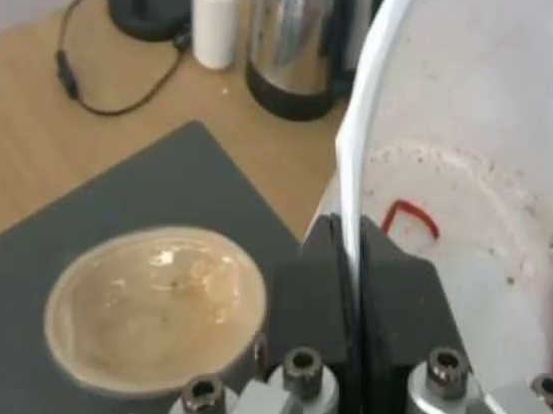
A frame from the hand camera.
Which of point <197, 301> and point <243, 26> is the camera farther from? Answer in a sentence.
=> Of point <197, 301> and point <243, 26>, the more distant from the viewpoint is point <243, 26>.
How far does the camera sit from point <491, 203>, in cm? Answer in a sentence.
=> From the viewpoint of this photo, point <491, 203> is 21.5 cm away.
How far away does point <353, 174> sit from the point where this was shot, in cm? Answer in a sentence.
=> The picture puts point <353, 174> at a depth of 12.7 cm.
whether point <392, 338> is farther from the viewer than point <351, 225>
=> No
